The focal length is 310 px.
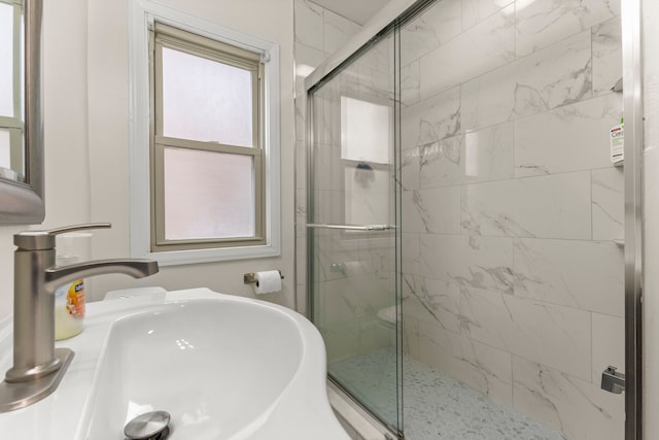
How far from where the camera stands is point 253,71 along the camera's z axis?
147cm

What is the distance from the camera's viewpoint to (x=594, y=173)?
45.5 inches

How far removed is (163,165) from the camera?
1238 millimetres

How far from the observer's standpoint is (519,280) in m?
1.39

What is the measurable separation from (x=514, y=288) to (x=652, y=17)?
43.8 inches

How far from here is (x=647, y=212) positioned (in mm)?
581

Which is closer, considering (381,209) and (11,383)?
(11,383)

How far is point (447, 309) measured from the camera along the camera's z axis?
1.69 metres

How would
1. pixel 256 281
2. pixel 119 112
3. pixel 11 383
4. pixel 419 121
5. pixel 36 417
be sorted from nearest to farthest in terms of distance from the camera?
pixel 36 417
pixel 11 383
pixel 119 112
pixel 256 281
pixel 419 121

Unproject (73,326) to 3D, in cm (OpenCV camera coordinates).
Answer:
(-50, 21, 60)

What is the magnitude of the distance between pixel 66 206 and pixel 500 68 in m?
1.83

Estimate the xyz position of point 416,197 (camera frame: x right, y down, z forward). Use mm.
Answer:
(521, -136, 1841)

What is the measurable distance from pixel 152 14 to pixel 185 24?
4.5 inches

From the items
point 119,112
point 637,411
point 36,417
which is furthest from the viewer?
point 119,112

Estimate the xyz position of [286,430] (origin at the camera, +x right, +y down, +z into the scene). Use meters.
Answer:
(-0.05, 0.24, 0.35)

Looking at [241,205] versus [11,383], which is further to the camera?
[241,205]

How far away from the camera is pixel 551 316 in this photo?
50.5 inches

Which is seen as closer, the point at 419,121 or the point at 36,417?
the point at 36,417

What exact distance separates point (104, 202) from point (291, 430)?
3.55 ft

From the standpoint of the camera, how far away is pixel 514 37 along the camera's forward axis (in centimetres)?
139

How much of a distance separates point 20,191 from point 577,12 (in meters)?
1.81

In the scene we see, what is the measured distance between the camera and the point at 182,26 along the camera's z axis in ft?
4.06

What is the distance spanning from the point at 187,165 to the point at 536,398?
182 cm
